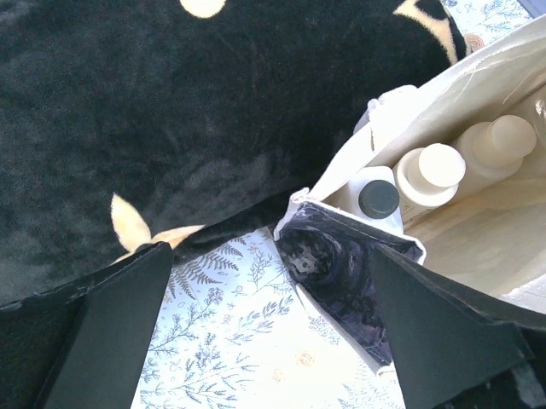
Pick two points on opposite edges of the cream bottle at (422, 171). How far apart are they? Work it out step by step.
Real size ~ 6.7 cm
Endpoints: (412, 150), (440, 205)
Size in pixels = sqrt((440 - 412)**2 + (205 - 150)**2) = 62 px
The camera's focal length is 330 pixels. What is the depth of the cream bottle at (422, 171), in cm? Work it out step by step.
Depth = focal length * real size / size in pixels = 330 * 6.7 / 62 = 35.7 cm
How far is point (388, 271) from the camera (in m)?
0.127
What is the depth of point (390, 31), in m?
0.308
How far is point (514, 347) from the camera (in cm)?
5.9
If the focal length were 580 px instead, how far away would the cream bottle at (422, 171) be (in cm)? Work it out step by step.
Depth = focal length * real size / size in pixels = 580 * 6.7 / 62 = 62.7 cm
